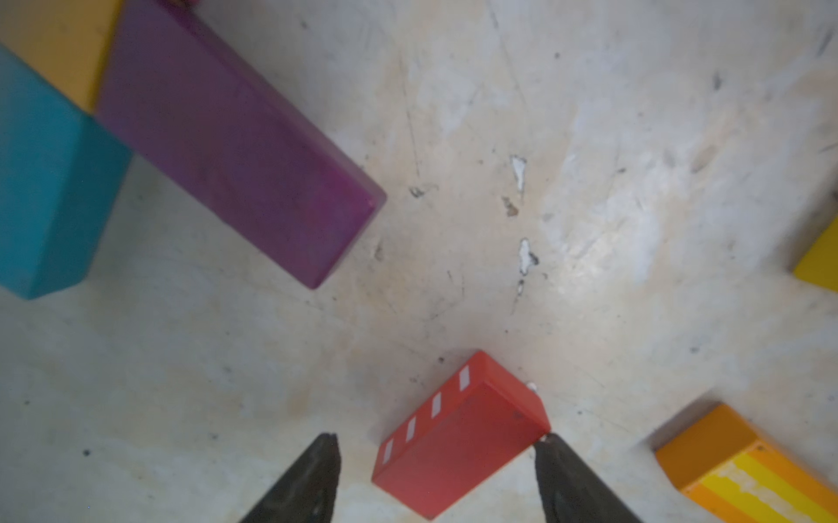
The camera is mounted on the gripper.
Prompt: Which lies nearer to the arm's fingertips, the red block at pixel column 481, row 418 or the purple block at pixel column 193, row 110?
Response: red block

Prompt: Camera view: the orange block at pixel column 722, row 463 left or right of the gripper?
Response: right

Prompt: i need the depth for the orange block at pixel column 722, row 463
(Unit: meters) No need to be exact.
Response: 0.09

